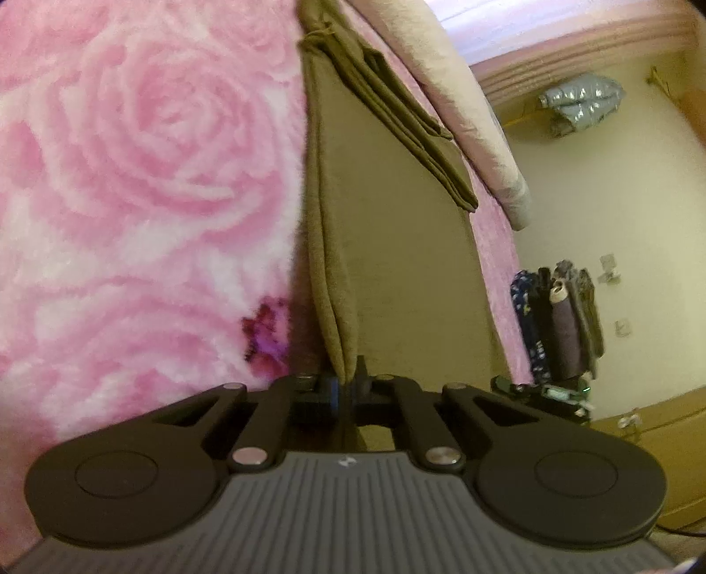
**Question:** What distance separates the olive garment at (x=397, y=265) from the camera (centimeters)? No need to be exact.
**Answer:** 24 centimeters.

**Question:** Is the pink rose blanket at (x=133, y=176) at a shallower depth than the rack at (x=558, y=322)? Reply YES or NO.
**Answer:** YES.

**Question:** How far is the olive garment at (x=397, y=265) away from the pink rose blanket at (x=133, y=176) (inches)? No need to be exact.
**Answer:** 7 inches.

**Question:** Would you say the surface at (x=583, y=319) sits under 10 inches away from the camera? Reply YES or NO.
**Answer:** NO.

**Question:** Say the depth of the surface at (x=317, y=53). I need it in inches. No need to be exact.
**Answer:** 9 inches.

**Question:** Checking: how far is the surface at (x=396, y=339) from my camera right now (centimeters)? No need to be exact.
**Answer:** 21 centimeters.

